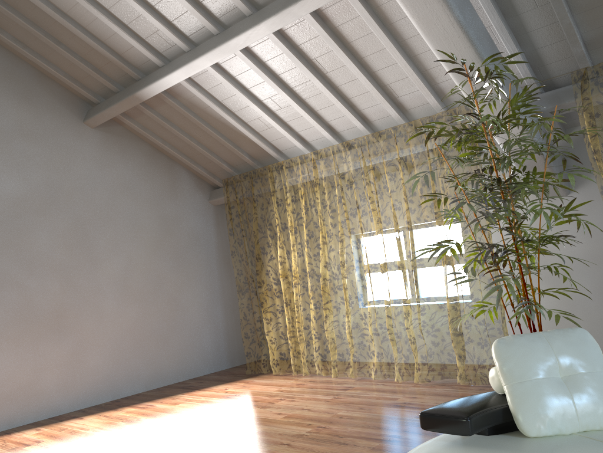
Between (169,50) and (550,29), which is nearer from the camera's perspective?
(550,29)

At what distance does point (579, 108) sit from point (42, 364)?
1000 centimetres

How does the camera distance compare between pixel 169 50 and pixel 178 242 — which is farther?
pixel 178 242

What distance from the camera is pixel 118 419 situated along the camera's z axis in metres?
5.03

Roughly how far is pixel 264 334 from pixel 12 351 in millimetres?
12381

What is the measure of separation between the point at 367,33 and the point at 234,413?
11.7 feet

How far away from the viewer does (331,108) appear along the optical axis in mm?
5499

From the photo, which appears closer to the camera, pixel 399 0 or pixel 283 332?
pixel 399 0

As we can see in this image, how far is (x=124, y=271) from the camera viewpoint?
6.31 metres

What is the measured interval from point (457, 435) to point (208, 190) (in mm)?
5833

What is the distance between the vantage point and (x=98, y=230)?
241 inches

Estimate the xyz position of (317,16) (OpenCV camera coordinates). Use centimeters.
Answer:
(13, -177, 441)

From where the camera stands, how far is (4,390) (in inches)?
202

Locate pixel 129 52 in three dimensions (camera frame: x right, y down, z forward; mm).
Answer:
(-1743, -1767, 5303)

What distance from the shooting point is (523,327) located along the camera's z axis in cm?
536

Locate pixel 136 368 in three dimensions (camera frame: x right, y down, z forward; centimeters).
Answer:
(-197, 170, 624)

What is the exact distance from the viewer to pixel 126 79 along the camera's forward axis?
5727mm

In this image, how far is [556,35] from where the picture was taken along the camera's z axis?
13.6ft

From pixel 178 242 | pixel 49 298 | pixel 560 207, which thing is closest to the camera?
pixel 560 207

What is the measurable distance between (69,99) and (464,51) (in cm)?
454

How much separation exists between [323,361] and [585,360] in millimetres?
13300

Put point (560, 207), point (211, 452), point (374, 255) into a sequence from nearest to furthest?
point (560, 207) < point (211, 452) < point (374, 255)

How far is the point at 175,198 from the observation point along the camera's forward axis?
23.1 ft
